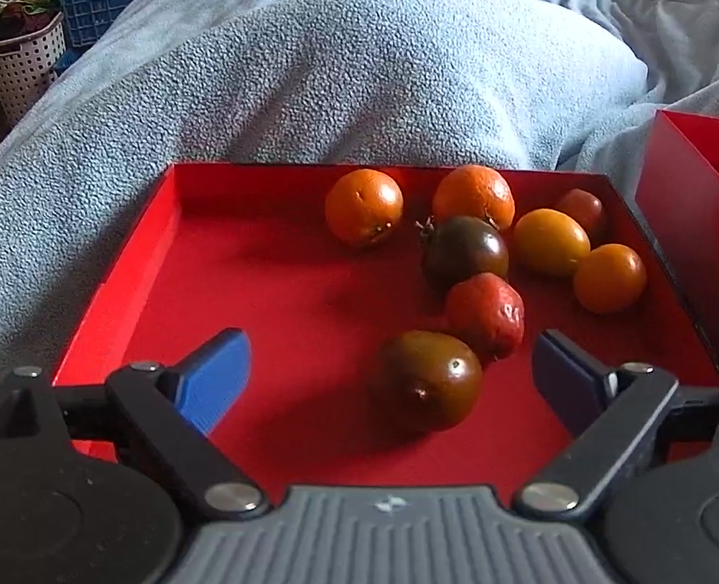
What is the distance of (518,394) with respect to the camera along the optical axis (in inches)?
8.31

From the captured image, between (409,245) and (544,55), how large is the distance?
8.27 inches

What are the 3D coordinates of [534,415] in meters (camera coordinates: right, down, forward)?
(0.069, 0.051, 0.203)

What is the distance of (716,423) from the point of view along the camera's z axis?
0.083 meters

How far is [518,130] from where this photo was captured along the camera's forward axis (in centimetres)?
36.0

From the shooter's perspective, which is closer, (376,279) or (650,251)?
(650,251)

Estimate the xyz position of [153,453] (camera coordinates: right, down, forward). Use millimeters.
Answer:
(-31, 25, 76)

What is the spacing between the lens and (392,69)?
27.1 cm

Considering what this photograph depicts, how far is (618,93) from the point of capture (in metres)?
0.466

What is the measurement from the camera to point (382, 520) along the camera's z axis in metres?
0.059

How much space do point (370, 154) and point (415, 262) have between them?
64mm

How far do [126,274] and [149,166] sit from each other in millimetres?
70

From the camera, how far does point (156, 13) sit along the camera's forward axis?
69.0 centimetres

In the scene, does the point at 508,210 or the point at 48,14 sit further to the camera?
the point at 48,14

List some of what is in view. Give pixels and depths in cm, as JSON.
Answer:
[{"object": "dark tomato", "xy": [430, 380], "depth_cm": 17.4}, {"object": "red box", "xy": [703, 208], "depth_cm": 22.8}, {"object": "blue blanket", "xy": [380, 64], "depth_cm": 26.9}, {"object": "red tray", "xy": [265, 280], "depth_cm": 26.0}]

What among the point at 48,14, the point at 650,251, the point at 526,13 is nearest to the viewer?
the point at 650,251

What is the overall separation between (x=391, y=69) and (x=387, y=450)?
0.194m

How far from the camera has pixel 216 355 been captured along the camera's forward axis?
0.122 m
